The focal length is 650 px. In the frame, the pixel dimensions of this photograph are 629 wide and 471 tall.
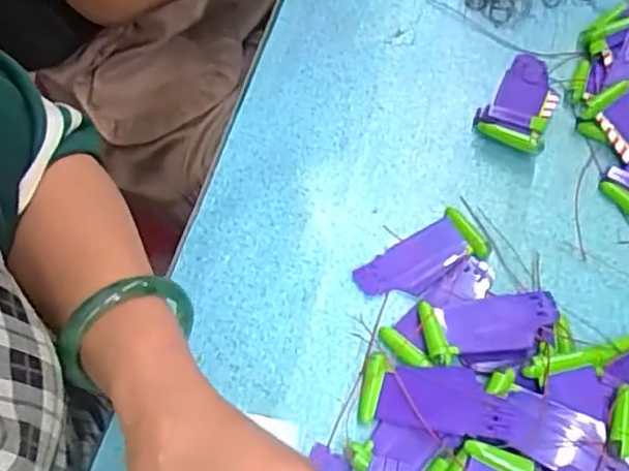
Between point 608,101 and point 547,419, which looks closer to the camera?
point 547,419

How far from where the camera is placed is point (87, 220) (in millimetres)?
390

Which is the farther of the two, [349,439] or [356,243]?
[356,243]

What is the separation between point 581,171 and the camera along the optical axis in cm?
48.5

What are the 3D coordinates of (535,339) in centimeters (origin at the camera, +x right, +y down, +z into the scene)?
(13.8, 6.5, 40.9)

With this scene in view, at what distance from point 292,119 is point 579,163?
0.22 metres

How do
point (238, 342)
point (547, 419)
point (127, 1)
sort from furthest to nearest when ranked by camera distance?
point (127, 1)
point (238, 342)
point (547, 419)

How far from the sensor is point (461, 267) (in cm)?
43.8

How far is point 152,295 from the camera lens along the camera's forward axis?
0.34 metres

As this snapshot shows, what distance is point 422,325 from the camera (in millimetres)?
412

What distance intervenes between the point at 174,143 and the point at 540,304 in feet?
1.56

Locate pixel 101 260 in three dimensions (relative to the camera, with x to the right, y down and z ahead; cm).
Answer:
(-12.5, 1.5, 38.4)

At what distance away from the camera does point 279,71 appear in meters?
0.53

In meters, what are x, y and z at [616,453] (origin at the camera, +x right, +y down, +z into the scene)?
(0.161, 0.117, 0.350)

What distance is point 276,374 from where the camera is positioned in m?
0.41

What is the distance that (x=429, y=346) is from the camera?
0.40 meters

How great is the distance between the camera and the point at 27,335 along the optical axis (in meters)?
0.30

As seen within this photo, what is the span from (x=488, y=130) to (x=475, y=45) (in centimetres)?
9.8

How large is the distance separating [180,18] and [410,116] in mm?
313

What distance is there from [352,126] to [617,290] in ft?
0.72

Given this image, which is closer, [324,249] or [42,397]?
[42,397]

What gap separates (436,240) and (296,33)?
8.70 inches

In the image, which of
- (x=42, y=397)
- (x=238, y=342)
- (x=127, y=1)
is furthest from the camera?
(x=127, y=1)
